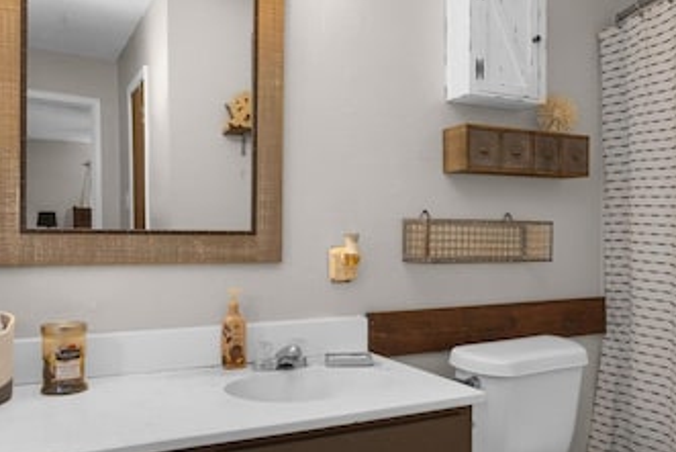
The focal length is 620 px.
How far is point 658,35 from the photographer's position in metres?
2.15

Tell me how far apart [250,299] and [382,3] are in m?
0.99

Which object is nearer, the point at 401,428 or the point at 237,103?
the point at 401,428

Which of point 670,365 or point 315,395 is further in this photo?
point 670,365

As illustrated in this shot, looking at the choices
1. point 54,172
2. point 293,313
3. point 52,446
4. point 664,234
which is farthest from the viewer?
point 664,234

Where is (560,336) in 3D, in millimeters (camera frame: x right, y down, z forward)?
(812, 403, 2197)

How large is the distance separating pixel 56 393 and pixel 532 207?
1619 millimetres

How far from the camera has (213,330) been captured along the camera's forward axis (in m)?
1.64

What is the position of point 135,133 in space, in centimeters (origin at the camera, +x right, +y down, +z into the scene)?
(-51, -23, 160)

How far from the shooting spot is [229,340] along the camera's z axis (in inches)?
63.7

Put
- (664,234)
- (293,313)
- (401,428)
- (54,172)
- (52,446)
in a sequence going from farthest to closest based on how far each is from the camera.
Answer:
(664,234)
(293,313)
(54,172)
(401,428)
(52,446)

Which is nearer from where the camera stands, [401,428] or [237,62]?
[401,428]

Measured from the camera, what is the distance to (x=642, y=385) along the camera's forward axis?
7.11 ft

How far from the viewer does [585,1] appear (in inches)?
91.1

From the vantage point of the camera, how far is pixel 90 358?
151cm

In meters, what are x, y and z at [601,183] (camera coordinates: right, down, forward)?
(1.02, -0.16, 2.35)

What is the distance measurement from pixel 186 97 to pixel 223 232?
0.37 metres

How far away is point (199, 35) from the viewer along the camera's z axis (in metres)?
1.69

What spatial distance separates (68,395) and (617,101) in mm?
2061

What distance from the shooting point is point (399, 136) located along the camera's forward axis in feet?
6.38

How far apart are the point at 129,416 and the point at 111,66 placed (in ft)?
2.87

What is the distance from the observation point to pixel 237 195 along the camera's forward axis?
171cm

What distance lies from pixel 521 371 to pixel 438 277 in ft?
1.34
